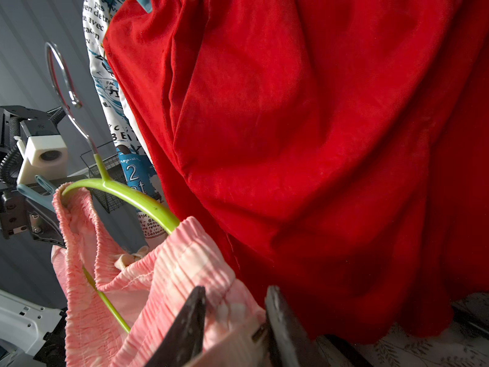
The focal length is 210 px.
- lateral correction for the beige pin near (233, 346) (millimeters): left by 2
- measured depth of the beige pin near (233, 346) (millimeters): 70
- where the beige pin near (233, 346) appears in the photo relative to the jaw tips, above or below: below
